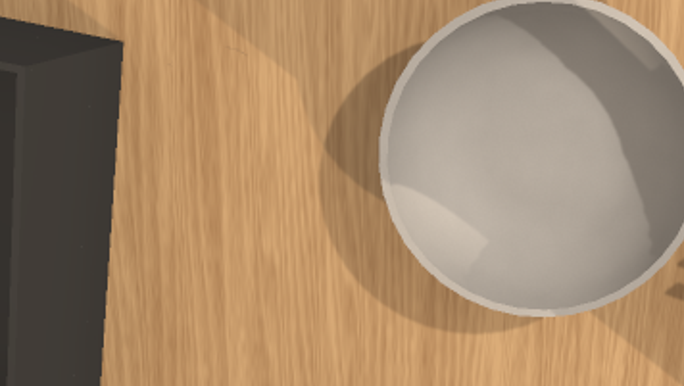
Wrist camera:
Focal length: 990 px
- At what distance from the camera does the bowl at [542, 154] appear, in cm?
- 37.7 centimetres.
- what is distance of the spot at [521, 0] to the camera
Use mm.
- 336 millimetres.
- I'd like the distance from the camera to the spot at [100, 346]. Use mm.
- 433 millimetres.
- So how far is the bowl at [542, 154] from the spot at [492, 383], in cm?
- 10.1 centimetres.
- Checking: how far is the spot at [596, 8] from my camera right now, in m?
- 0.332 metres.
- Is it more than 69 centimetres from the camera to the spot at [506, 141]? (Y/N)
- N.
